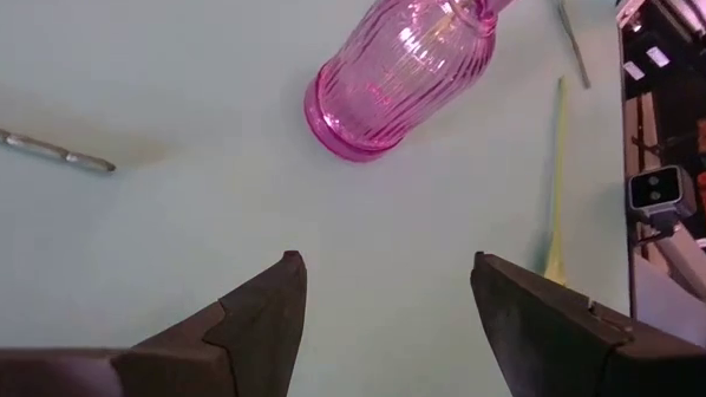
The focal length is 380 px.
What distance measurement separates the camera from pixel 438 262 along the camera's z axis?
0.244 metres

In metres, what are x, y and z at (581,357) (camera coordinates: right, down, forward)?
(0.038, 0.026, 0.062)

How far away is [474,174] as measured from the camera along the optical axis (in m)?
0.286

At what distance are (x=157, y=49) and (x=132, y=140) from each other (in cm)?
5.3

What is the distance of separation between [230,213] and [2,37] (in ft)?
0.391

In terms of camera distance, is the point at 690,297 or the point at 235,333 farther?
the point at 690,297

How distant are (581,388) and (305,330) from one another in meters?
0.144

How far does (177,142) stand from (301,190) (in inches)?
2.61

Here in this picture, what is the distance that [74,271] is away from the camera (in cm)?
15.1

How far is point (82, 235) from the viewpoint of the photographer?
0.512 feet

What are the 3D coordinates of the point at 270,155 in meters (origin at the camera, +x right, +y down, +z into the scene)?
(-0.045, -0.023, 0.209)

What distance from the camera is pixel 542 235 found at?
0.305m

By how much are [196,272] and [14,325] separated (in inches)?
2.49

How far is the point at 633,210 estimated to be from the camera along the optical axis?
377 mm

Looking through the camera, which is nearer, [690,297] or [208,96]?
[208,96]

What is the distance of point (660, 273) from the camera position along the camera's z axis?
0.376 m

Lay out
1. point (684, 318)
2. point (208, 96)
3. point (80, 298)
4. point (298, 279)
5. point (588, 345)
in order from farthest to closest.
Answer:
point (684, 318)
point (208, 96)
point (80, 298)
point (298, 279)
point (588, 345)

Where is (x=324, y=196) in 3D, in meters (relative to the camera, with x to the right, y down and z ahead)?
(-0.016, -0.001, 0.217)

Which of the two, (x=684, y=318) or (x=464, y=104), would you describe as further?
(x=684, y=318)

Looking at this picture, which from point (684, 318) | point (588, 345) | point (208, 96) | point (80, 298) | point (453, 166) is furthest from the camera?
point (684, 318)

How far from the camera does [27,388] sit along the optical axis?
0.118ft

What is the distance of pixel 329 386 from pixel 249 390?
13.5cm

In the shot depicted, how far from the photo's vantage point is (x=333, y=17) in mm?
265
